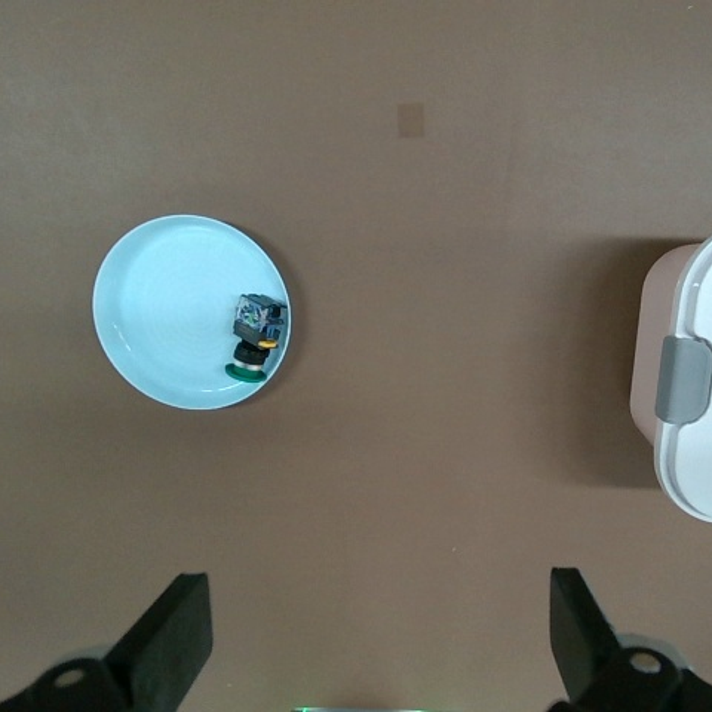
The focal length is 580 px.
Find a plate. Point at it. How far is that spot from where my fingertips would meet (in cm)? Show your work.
Where the fingertips would meet: at (383, 579), depth ≈ 16.4 cm
Plate: at (172, 281), depth ≈ 54.7 cm
Ahead = object depth - fingertip depth = 54.7 - 16.4 = 38.3 cm
Right of the fingertips ≈ -22.6 cm
Down from the fingertips ≈ -14.0 cm
Distance = sqrt(ahead^2 + right^2 + down^2) = sqrt(38.3^2 + (-22.6)^2 + (-14.0)^2) = 46.6 cm
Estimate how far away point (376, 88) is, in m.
0.510
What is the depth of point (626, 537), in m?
0.615
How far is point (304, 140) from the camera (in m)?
0.520
